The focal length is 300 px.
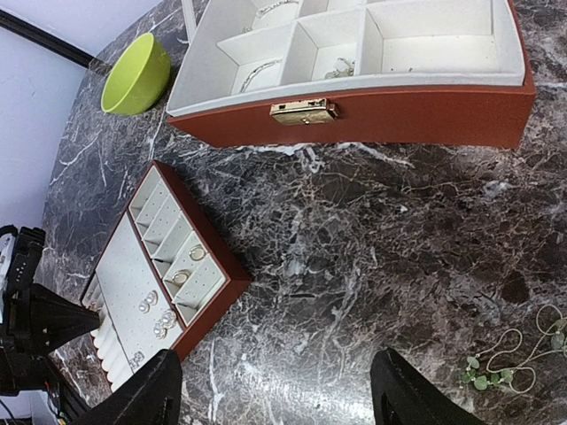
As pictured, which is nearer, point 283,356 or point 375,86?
point 375,86

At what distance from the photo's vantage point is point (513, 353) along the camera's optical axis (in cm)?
11.2

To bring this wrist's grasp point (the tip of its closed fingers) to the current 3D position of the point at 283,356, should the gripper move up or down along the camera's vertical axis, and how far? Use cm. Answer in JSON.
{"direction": "down", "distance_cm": 4.2}

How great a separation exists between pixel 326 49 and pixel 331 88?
98 mm

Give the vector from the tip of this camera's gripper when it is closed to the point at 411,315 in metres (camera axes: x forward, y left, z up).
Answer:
(0.055, -0.074, -0.004)

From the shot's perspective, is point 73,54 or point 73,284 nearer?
point 73,284

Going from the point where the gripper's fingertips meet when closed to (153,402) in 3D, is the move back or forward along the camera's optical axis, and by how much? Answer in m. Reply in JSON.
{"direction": "back", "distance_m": 0.019}

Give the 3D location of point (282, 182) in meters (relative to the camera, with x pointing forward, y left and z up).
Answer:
(0.214, -0.005, 0.021)

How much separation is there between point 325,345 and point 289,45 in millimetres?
198

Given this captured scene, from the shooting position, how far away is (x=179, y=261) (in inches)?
9.01

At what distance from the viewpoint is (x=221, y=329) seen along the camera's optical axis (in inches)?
8.49

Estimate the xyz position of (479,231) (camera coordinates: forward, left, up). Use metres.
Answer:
(0.137, -0.109, -0.010)

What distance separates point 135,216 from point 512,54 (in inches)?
12.33

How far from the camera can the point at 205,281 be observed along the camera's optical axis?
21.2 cm

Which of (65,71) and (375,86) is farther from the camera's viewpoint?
(65,71)

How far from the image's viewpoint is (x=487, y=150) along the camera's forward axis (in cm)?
14.1

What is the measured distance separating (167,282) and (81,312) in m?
0.124

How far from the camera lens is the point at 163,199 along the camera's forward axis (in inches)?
10.23

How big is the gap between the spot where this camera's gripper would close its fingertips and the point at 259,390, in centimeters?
11.9

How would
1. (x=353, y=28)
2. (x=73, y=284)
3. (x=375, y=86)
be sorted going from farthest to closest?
(x=73, y=284), (x=353, y=28), (x=375, y=86)

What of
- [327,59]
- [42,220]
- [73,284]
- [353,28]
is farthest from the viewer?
[42,220]

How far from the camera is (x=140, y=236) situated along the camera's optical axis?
0.850 feet

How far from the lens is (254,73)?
0.809 ft

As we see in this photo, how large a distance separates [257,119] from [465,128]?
0.121 metres

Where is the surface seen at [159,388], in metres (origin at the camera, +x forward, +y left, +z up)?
(0.077, 0.035, -0.053)

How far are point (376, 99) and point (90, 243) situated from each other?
15.77 inches

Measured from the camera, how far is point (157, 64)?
299 millimetres
